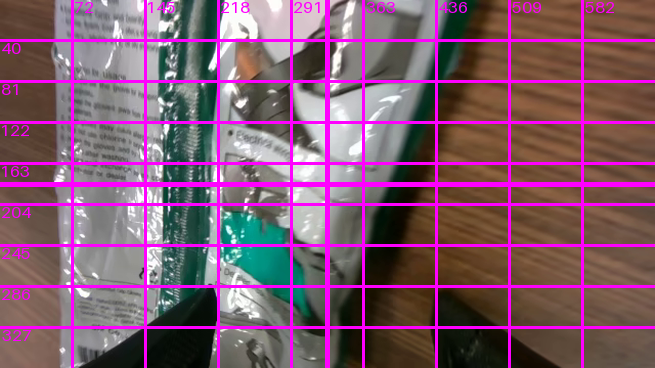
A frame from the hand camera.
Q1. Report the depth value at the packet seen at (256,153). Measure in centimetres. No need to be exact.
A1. 9 centimetres.

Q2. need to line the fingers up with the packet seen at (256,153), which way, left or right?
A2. Left.

